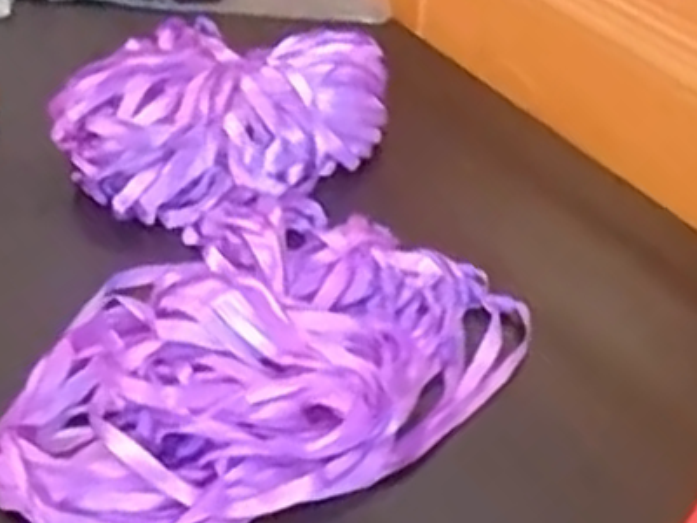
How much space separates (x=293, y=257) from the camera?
1.983 ft

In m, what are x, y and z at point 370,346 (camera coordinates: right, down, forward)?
(0.011, 0.043, 0.562)

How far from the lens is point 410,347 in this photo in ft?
1.882

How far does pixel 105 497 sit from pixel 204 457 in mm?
50

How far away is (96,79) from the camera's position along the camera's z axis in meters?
0.663

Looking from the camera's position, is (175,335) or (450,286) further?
(450,286)

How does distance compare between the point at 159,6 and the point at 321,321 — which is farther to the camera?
the point at 159,6

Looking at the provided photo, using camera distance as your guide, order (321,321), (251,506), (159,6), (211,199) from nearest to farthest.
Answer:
(251,506) → (321,321) → (211,199) → (159,6)

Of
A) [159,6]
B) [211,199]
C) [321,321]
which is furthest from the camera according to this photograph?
[159,6]

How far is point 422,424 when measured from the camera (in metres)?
0.542

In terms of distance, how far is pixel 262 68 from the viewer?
675mm

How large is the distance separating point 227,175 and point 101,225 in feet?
0.304

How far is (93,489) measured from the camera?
48.5 centimetres

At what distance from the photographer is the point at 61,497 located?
0.477m

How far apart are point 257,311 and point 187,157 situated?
0.137m

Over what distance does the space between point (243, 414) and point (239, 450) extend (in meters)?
0.017

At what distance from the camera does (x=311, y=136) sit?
65.8 cm

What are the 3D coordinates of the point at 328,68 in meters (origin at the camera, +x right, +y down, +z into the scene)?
(-0.012, -0.118, 0.671)

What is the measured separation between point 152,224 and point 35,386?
0.143 meters

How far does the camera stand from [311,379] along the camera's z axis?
52.3 cm

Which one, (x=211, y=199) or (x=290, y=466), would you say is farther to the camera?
(x=211, y=199)

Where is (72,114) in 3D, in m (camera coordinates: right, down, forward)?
(-0.165, -0.088, 0.644)

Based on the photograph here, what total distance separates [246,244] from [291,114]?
0.102 metres
